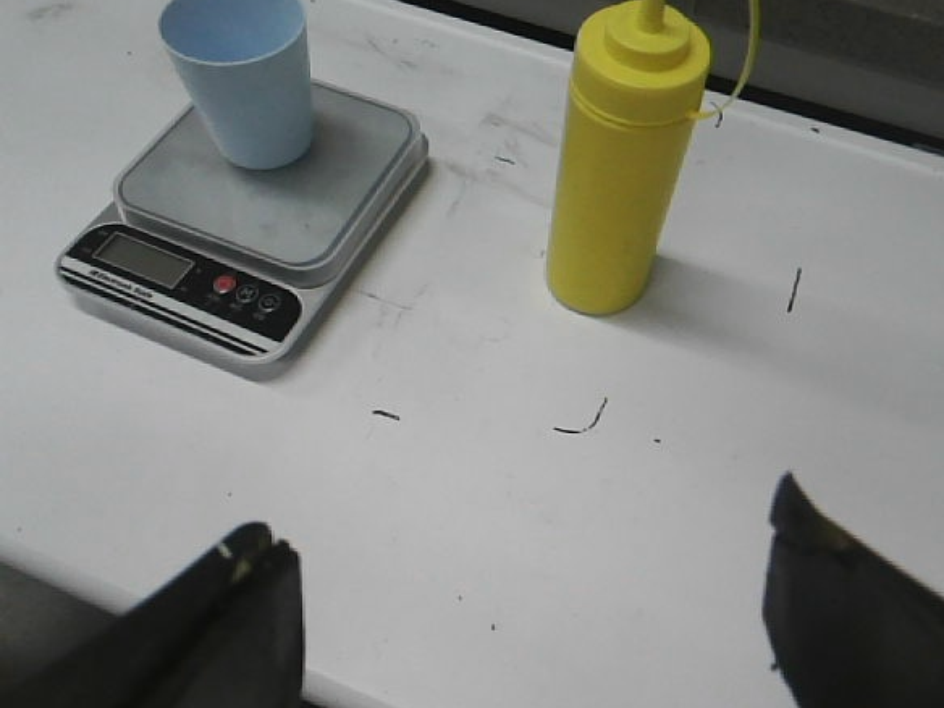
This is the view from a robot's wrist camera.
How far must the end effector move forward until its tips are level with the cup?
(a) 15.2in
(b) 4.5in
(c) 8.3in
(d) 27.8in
a
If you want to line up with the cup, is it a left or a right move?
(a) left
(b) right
a
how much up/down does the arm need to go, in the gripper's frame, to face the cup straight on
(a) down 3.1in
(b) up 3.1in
b
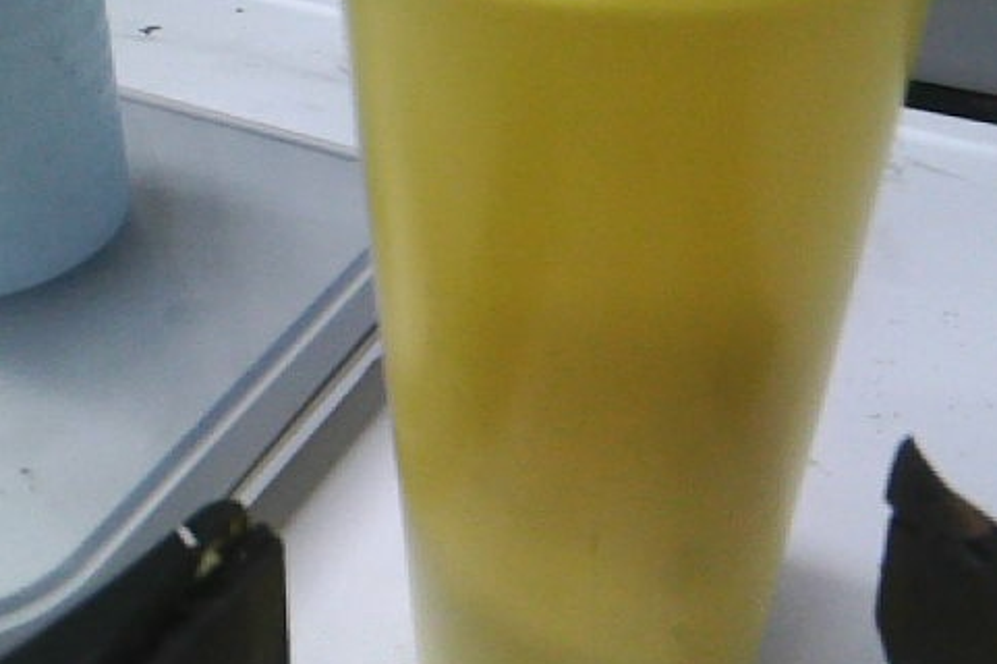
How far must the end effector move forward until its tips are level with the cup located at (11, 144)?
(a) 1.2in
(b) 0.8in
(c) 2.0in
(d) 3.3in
d
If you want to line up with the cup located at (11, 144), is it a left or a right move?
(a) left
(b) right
a
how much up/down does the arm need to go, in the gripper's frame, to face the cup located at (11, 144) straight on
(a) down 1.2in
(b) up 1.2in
b
